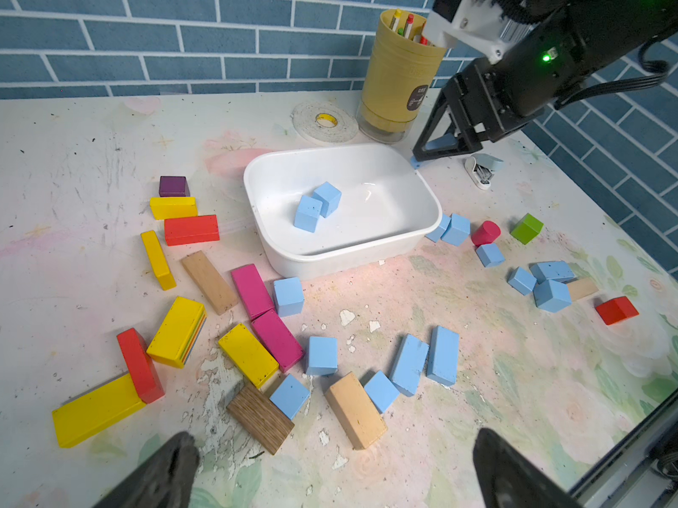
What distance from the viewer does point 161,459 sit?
7.6 cm

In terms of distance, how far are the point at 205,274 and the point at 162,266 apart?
4.2cm

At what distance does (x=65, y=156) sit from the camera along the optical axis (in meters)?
0.373

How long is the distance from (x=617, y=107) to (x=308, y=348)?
782mm

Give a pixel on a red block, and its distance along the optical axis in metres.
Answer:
[616, 310], 0.420 metres

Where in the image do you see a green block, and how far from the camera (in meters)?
(526, 229), 0.477 meters

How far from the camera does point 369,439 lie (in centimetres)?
24.7

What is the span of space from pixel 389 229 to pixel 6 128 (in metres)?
0.531

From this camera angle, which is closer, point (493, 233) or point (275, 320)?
point (275, 320)

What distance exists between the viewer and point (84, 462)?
0.709ft

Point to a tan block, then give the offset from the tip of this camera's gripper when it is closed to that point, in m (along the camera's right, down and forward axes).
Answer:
[583, 288], offset (0.383, -0.004, 0.359)

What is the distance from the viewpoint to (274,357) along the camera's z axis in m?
0.285

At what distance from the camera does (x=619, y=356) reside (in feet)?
1.338

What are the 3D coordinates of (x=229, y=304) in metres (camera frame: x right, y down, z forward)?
(-0.120, 0.052, 0.304)

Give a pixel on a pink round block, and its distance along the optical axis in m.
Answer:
(485, 233), 0.436 m

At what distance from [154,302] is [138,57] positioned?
37.8 centimetres

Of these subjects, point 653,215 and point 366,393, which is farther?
point 653,215

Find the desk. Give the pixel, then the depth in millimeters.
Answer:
[46,153], 370 millimeters

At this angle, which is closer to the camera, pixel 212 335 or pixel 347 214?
pixel 212 335

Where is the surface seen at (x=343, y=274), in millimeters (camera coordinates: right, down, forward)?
(4, 27, 369)

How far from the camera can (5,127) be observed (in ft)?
1.239

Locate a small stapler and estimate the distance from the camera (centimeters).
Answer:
(483, 169), 55.0 centimeters

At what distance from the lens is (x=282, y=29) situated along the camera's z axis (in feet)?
1.709
